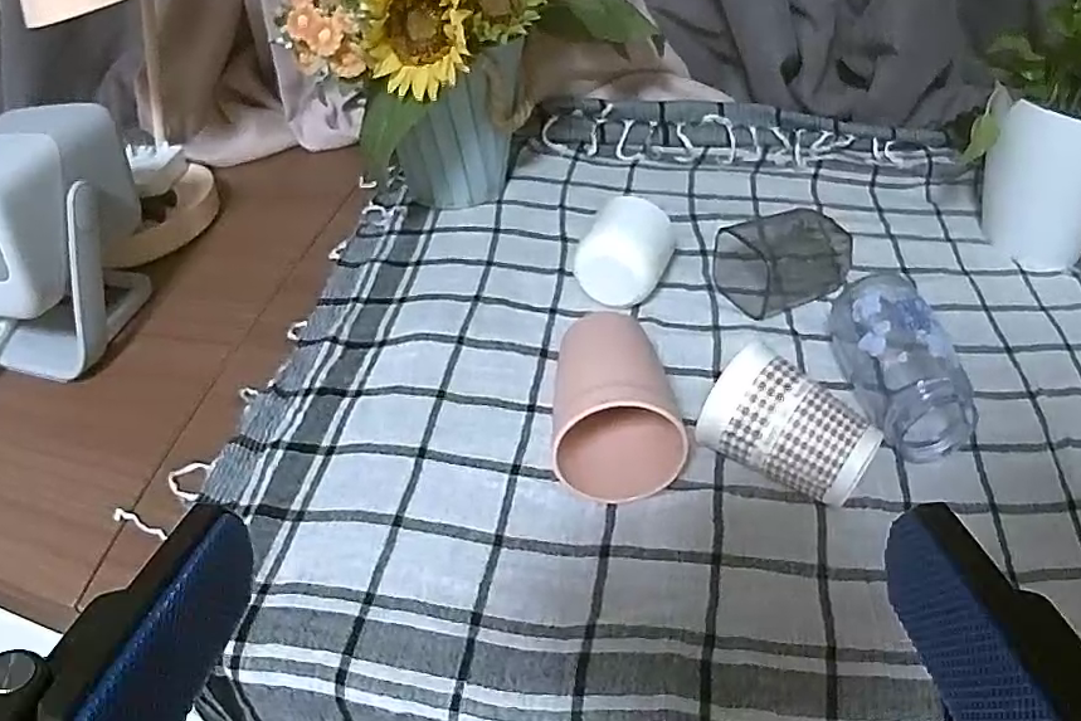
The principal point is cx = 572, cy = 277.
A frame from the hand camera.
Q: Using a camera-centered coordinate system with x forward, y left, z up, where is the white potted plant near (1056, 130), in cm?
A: (53.3, -39.9, 13.1)
